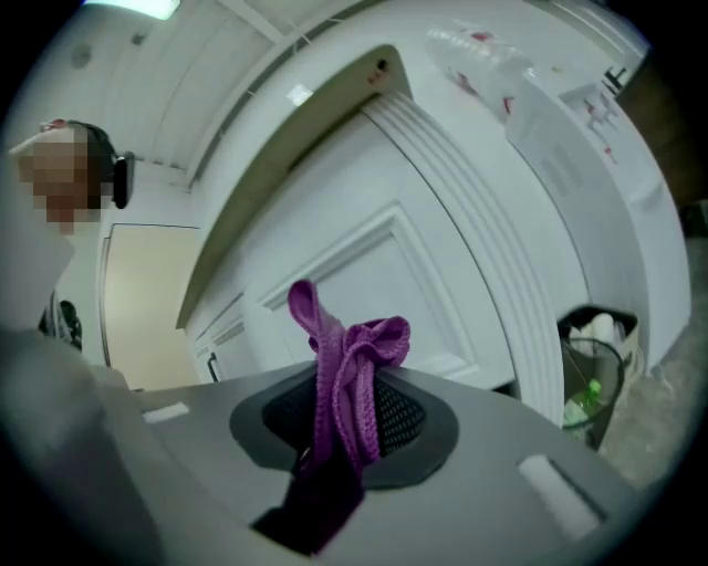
From the surface at (445, 189) to the surface at (303, 251) it is 16 cm.
Along the camera's viewing axis, the surface at (423, 394) is 6 cm out.
As the crow flies, the surface at (423, 394) to the surface at (314, 260) is 16 cm.
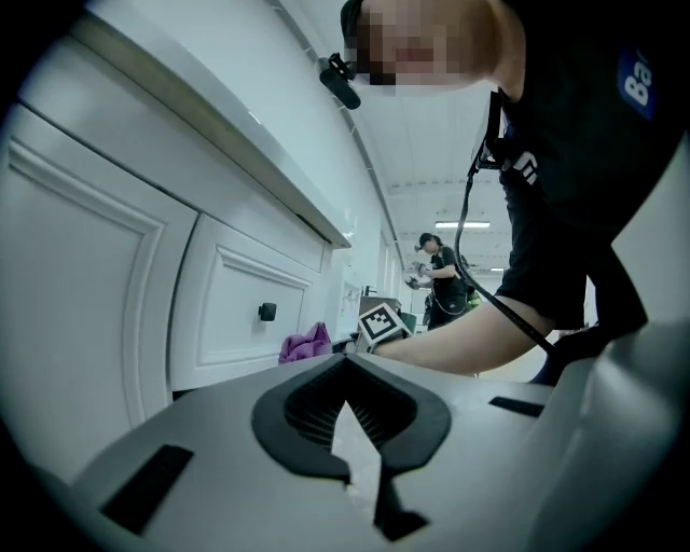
From the surface at (326, 256) to the surface at (223, 202) it is 32 cm.
Along the camera's viewing axis, the surface at (280, 292) is 30 cm out.
As the crow flies, the surface at (305, 155) to the surface at (274, 377) is 143 cm.
